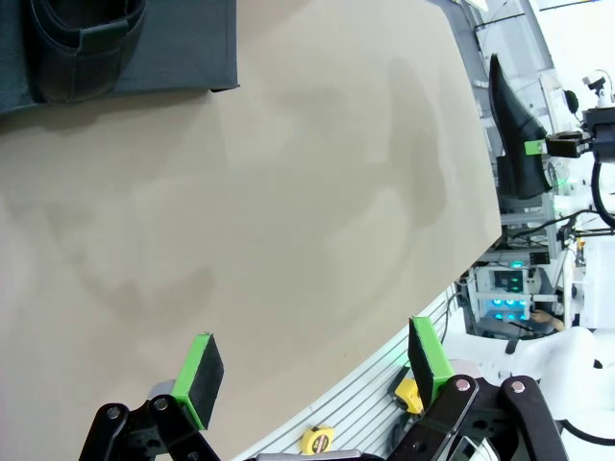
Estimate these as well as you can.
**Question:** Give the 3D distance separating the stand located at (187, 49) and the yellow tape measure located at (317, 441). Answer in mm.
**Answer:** 605 mm

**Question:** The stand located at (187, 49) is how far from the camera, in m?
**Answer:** 0.241 m

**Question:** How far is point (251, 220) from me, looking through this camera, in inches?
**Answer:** 13.9 in

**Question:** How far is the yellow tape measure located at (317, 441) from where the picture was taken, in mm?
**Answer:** 545 mm

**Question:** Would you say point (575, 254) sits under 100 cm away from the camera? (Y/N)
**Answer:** N

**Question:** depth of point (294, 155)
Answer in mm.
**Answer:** 391 mm

